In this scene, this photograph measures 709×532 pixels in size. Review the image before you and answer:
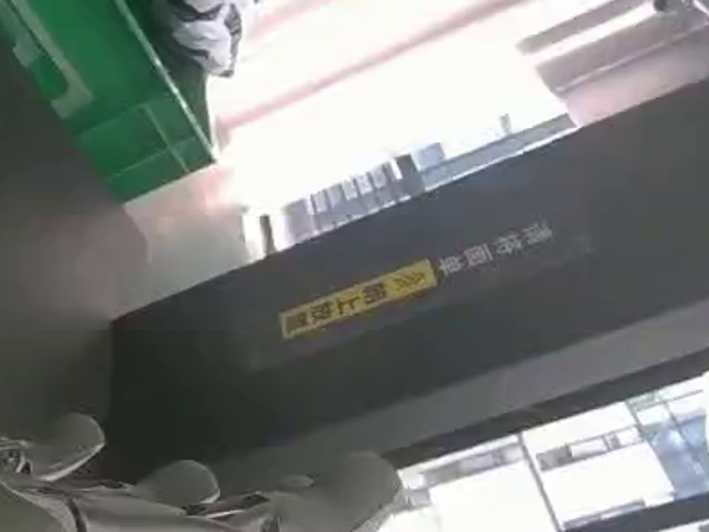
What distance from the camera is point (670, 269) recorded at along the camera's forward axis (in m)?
0.397

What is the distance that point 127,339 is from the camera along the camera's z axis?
0.496m

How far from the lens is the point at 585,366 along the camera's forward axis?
1.303 feet

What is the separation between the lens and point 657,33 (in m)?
3.623

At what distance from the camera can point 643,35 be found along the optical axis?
3.626 m

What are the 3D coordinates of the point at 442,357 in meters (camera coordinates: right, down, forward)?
(0.042, 0.046, 0.405)

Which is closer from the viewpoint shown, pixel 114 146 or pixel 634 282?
pixel 634 282

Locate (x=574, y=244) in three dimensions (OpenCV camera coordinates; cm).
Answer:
(10.8, -1.1, 42.5)

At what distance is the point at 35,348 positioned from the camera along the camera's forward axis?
1.356 ft

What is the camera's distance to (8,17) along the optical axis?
53.5 centimetres

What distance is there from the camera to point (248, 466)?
40.6cm

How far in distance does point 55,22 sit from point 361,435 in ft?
1.236

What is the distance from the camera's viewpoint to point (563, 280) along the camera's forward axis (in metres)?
0.412

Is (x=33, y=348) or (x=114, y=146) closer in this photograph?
(x=33, y=348)

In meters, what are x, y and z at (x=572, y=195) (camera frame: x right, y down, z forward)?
(0.112, -0.037, 0.447)

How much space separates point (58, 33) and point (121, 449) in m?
0.318

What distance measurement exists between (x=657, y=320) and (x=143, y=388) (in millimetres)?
275

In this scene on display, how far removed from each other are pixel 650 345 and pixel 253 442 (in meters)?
0.195

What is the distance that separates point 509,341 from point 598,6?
3.579 metres

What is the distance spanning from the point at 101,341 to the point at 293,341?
0.481ft
